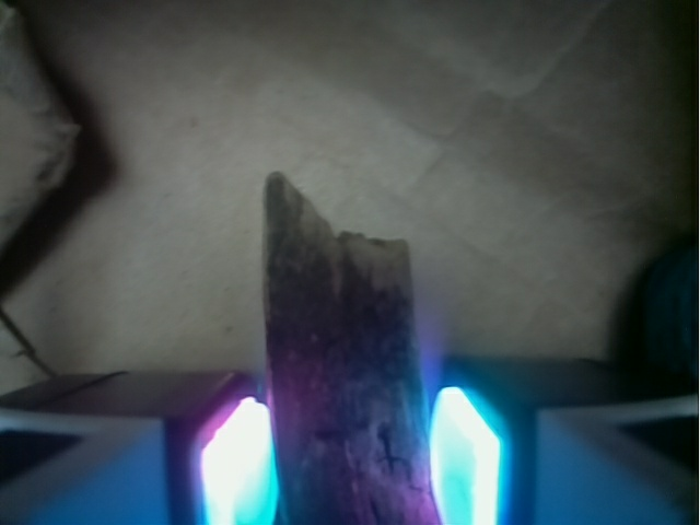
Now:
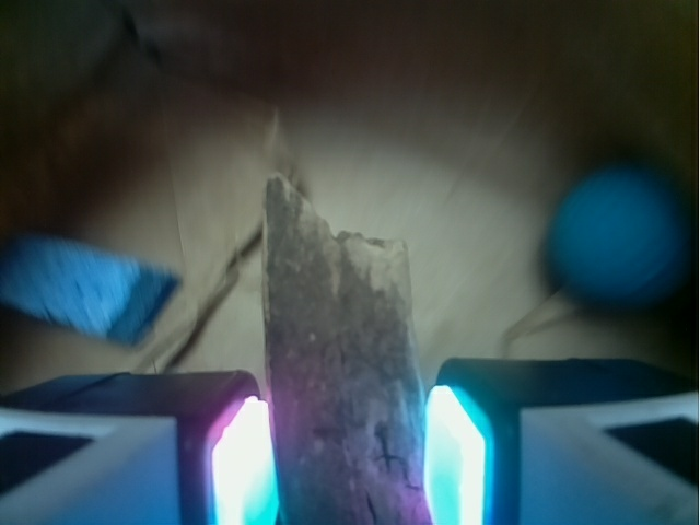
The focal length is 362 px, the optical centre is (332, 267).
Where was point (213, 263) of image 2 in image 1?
out of view
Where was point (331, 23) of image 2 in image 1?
out of view
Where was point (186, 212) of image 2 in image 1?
out of view
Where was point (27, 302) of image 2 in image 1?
out of view
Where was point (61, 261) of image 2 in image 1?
out of view
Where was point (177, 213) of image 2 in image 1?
out of view
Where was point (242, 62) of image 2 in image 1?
out of view
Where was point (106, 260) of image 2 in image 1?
out of view
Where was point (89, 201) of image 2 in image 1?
out of view
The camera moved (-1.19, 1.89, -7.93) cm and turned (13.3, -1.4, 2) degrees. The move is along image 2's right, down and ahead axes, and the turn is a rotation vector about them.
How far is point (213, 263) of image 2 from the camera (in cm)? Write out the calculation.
Match in image 1: out of view, so can't triangulate
Estimated depth ~ 12.5 cm
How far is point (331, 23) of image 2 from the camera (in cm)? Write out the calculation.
Match in image 1: out of view, so can't triangulate
Estimated depth ~ 12.8 cm
